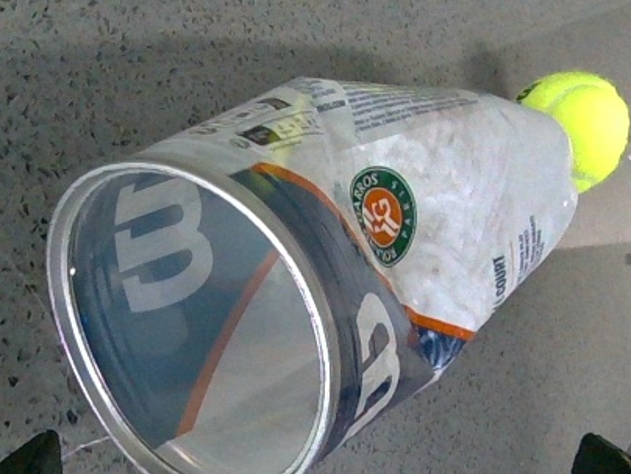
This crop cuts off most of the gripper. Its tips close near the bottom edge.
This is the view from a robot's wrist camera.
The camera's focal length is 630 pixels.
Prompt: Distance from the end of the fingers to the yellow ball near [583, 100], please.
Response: The gap between the jaw tips and the yellow ball near [583, 100] is about 304 mm.

